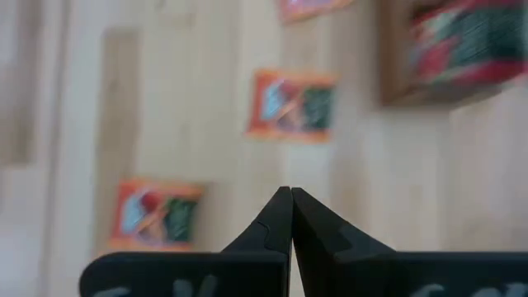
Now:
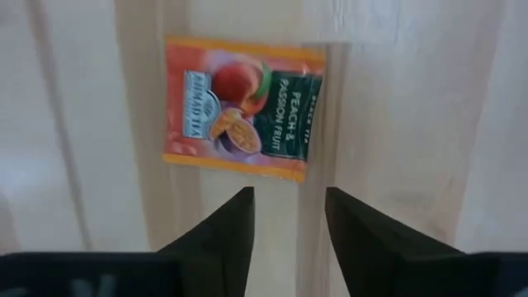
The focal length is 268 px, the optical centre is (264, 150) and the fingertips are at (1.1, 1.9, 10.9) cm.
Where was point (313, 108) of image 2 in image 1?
[195, 214]
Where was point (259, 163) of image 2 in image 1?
[165, 245]
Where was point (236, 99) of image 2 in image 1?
[150, 211]
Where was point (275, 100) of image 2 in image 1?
[175, 210]
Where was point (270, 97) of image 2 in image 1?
[171, 209]
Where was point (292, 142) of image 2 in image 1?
[185, 231]
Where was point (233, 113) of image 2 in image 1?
[149, 219]
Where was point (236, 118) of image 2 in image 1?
[150, 221]
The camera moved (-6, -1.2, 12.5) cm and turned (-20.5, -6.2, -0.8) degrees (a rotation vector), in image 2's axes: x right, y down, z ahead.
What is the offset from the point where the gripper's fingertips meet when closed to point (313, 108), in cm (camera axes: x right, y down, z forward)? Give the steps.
In image 1: (195, 214)
Lens distortion: small
Without the rotation = (195, 214) rotated by (20.5, 6.2, 0.8) degrees = (226, 116)
Disparity in x = 226 - 313 = -87 px
Pixels from centre = 226 - 264 = -38 px
Depth = (focal length * move right - pixels from centre * move ahead) / disparity = (268 * (-6) - (-38) * 12.5) / (-87) = (-1608 - (-475)) / (-87) = -1133 / (-87) = 13.0 cm
Right of the camera = (x - centre x) * depth / focal length = (313 - 264) * 13.0 / 268 = 2.4 cm
Down from the camera = (y - centre y) * depth / focal length = (108 - 150) * 13.0 / 268 = -2.0 cm
Offset = (right, down, depth) - fingertips = (2.4, -2.0, 13.0) - (1.1, 1.9, 10.9) = (1.3, -3.9, 2.1) cm
Is that point where the fingertips would close? no
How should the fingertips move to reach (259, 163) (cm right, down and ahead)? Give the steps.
In image 1: (165, 245)
Lens distortion: small
Without the rotation = (165, 245) rotated by (20.5, 6.2, 0.8) degrees = (201, 143)
Disparity in x = 201 - 259 = -58 px
Pixels from centre = 201 - 264 = -63 px
Depth = (focal length * move right - pixels from centre * move ahead) / disparity = (268 * (-6) - (-63) * 12.5) / (-58) = (-1608 - (-787.5)) / (-58) = -820.5 / (-58) = 14.1 cm
Right of the camera = (x - centre x) * depth / focal length = (259 - 264) * 14.1 / 268 = -0.3 cm
Down from the camera = (y - centre y) * depth / focal length = (163 - 150) * 14.1 / 268 = 0.7 cm
Offset = (right, down, depth) - fingertips = (-0.3, 0.7, 14.1) - (1.1, 1.9, 10.9) = (-1.4, -1.2, 3.2) cm
Is that point where the fingertips would close? no
